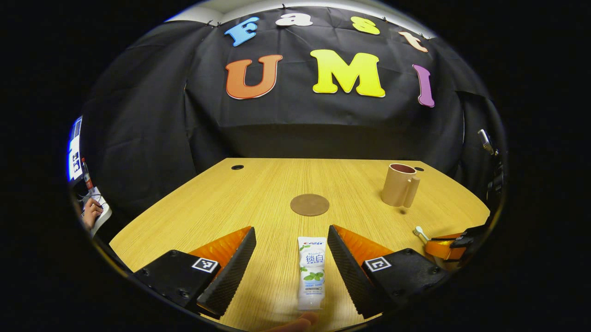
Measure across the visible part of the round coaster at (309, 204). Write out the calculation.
True span ≈ 8.4 cm
Opposite edges: (290, 205), (329, 205)
Apparent span = 329 − 290 = 39 px
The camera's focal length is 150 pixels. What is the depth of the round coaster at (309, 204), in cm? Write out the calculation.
Depth = focal length × true span / apparent span = 150 × 8.4 / 39 = 32.3 cm
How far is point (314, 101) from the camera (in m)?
0.544
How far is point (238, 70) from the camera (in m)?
0.502
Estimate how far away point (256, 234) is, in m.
0.223
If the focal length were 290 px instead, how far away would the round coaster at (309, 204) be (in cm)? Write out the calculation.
Depth = focal length × true span / apparent span = 290 × 8.4 / 39 = 62.5 cm
